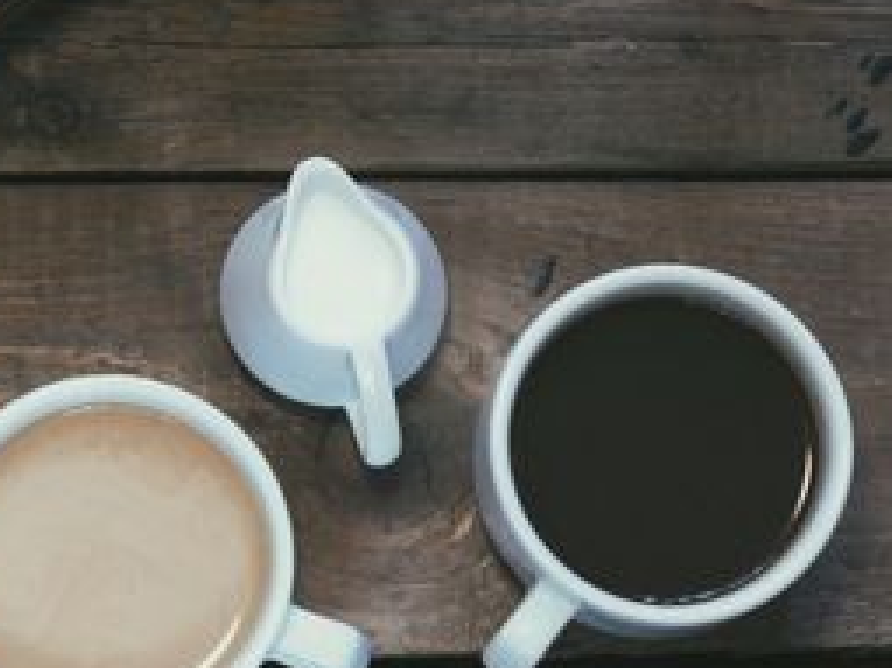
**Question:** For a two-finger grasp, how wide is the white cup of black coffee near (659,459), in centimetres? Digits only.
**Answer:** 9.1

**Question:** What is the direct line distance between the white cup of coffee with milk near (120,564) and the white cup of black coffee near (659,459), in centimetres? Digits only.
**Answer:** 13.7

